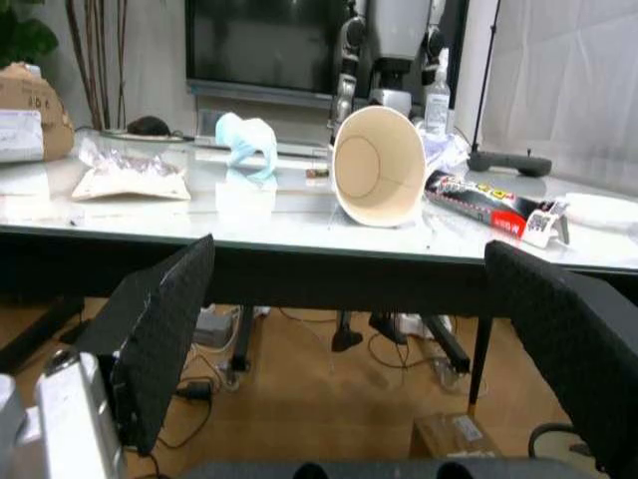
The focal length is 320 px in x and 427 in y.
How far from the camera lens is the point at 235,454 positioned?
1088 mm

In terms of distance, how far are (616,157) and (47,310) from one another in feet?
8.73

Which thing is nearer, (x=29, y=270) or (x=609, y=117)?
(x=29, y=270)

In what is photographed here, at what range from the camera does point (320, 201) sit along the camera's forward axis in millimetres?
381

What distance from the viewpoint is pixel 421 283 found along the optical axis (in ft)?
0.89

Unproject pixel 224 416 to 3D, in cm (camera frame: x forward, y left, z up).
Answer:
(122.6, 34.6, -49.6)

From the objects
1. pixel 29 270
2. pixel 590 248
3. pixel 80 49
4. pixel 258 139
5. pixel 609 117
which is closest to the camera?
pixel 29 270

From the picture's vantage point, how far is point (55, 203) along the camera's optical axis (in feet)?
0.91

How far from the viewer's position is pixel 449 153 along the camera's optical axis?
0.57 m

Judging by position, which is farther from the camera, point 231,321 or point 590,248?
point 231,321

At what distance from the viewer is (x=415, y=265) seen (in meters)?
0.27

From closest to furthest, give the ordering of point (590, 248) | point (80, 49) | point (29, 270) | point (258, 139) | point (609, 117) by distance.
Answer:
point (29, 270), point (590, 248), point (258, 139), point (609, 117), point (80, 49)

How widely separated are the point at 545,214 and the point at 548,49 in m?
1.78

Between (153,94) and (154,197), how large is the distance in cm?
254.4

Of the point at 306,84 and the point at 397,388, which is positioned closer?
the point at 397,388

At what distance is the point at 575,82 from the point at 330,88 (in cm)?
143.7

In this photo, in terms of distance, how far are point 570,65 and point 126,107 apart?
2.84m

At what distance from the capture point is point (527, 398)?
4.850 ft

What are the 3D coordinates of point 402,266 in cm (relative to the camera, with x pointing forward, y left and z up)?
(26.4, -7.0, -1.5)

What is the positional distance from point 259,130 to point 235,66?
6.864ft

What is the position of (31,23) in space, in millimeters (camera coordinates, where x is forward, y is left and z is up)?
(2096, 1854, 1069)

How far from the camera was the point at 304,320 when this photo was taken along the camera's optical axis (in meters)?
1.84

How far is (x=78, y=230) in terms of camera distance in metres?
0.24
